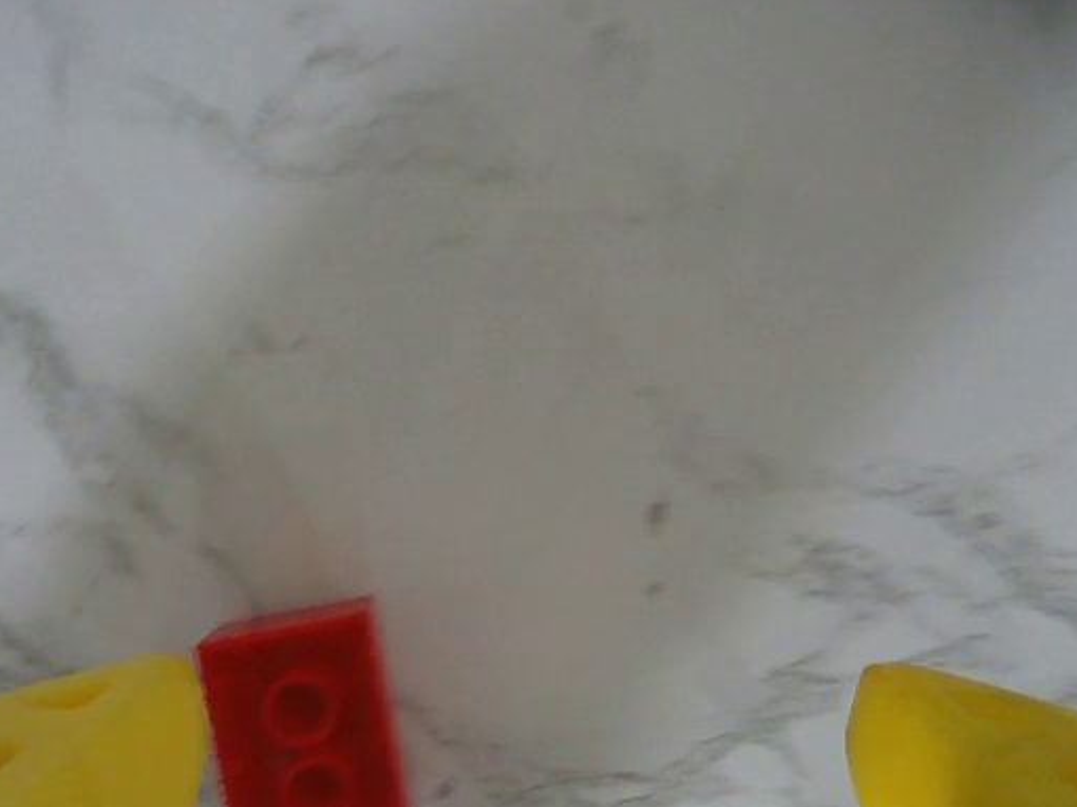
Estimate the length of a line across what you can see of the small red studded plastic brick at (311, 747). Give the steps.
Actual size ≈ 3.3 cm
Endpoints: (217, 766), (397, 730)
Size in pixels = √((397 − 217)² + (766 − 730)²) = 184 px
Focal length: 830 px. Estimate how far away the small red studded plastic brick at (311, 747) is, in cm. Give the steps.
Distance = focal length × actual size / size in pixels = 830 × 3.3 / 184 = 14.9 cm
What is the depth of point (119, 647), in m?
0.169
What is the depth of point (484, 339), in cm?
17.7
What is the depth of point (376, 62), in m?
0.175
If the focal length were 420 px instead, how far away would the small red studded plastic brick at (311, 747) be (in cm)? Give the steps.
Distance = focal length × actual size / size in pixels = 420 × 3.3 / 184 = 7.5 cm
